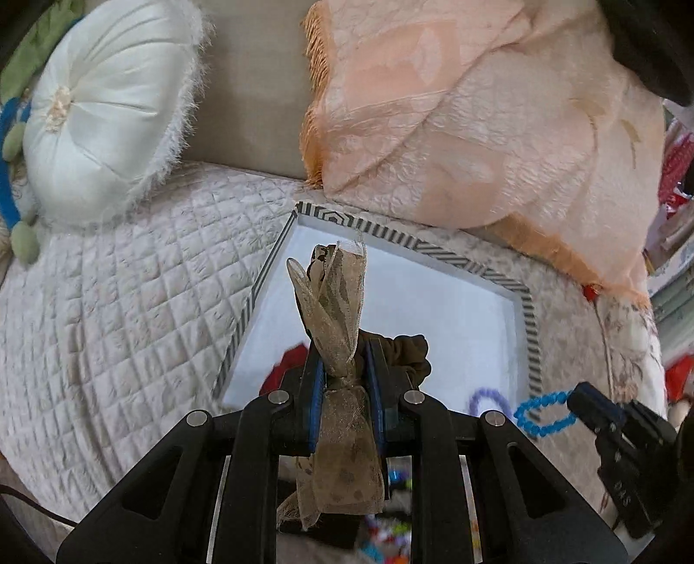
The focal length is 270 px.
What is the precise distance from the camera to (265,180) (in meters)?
0.378

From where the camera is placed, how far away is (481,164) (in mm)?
287

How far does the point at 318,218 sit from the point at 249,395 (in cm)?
20.6

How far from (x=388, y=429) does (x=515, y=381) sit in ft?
0.970

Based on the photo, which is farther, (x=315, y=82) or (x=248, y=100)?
(x=248, y=100)

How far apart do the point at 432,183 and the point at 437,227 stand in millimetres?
76

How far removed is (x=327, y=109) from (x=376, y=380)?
27.7cm

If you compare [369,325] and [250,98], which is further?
[250,98]

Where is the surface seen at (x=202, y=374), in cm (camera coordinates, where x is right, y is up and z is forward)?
(-13.0, -8.3, 21.3)

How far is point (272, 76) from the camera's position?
0.895ft

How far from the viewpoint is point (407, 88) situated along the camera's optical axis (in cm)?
23.2

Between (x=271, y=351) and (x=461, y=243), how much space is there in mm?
311

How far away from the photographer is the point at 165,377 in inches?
7.89

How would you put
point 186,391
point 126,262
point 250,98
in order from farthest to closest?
1. point 250,98
2. point 126,262
3. point 186,391

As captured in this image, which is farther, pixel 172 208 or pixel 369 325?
pixel 172 208

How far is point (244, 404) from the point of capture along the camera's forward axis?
20.6 centimetres

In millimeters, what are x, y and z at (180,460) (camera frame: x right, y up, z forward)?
(-42, -45, 48)

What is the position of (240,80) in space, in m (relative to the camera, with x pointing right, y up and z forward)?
(-0.145, 0.286, 0.275)

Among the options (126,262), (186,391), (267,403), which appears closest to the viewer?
(267,403)

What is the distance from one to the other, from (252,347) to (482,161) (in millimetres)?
343

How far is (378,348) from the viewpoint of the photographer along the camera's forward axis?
109 millimetres

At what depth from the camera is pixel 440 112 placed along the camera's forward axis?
26.5 cm

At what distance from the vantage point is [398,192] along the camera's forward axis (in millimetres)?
345
